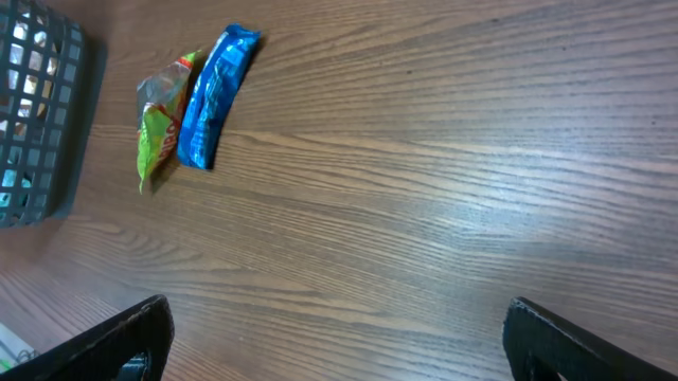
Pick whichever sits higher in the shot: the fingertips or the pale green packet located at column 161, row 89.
the pale green packet located at column 161, row 89
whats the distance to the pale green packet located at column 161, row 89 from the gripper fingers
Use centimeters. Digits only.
45.0
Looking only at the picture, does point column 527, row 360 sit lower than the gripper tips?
yes
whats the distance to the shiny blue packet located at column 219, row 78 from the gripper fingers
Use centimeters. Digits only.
39.2
